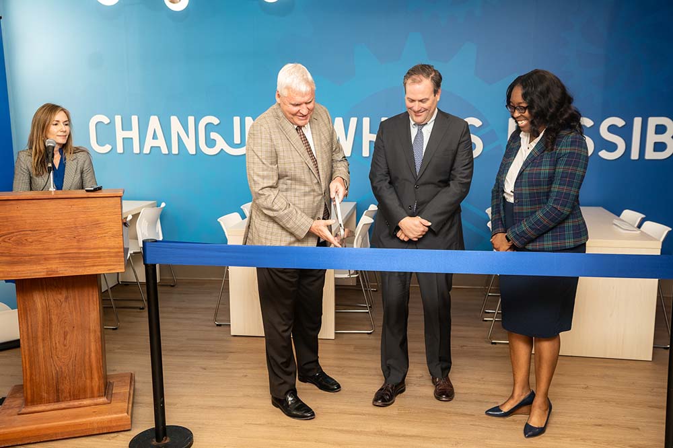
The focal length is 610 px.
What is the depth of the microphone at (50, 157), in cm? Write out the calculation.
Edge pixels: (50, 139), (50, 172)
Physical size across the view ≈ 15.9 cm
Size in the image = 172 − 139 = 33 px
Depth = focal length × physical size ÷ size in the image = 610 × 15.9 ÷ 33 = 293.9 cm
